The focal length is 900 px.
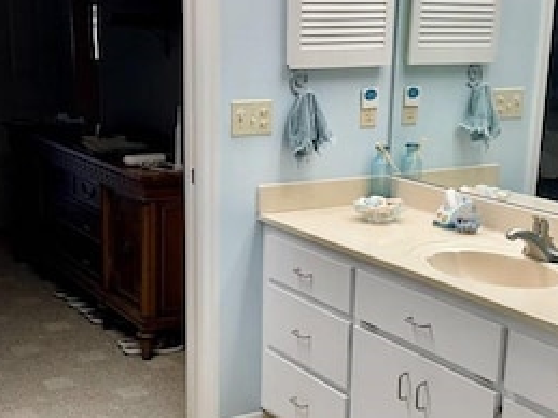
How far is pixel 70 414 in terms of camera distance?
350cm

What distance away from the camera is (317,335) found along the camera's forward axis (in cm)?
300

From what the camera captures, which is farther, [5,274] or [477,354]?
[5,274]

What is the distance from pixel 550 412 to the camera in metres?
2.14

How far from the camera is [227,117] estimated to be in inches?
123

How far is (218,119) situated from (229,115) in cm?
5

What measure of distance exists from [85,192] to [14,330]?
0.78 meters

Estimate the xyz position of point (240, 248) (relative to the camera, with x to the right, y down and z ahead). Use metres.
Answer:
(-0.14, 0.15, 3.24)

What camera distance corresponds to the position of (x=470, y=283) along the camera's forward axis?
7.87ft

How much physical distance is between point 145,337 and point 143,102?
1571 mm

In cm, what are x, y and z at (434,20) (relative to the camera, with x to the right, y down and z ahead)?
(56, -67, 331)

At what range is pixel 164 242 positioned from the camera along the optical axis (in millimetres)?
3991

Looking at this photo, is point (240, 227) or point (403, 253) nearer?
point (403, 253)

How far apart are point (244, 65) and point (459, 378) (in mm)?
1324

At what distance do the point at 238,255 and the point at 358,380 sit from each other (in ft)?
2.27

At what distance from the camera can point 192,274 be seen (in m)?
3.22

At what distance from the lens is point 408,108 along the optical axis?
11.3 feet

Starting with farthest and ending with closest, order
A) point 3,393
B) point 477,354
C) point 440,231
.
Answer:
point 3,393 → point 440,231 → point 477,354

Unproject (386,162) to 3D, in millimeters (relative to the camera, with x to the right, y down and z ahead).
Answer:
(411, -174, 3482)

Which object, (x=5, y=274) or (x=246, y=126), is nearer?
(x=246, y=126)

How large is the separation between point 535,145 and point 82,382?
210 cm

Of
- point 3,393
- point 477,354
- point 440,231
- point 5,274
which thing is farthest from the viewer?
point 5,274

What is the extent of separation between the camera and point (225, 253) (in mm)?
3212
